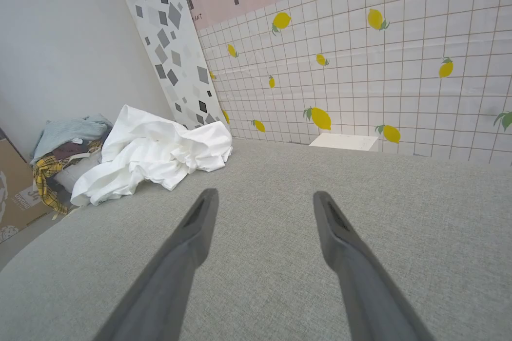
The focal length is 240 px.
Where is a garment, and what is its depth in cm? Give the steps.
Pixel: (87, 128)
Edge pixels: (36, 145), (104, 118)
Size in pixels = √((104 − 36)² + (145 − 118)²) = 73 px
Real size ≈ 39.3 cm
Distance = focal length × real size / size in pixels = 240 × 39.3 / 73 = 129.2 cm
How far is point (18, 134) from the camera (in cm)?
135.8
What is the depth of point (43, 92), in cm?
137.6
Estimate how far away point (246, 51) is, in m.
0.985
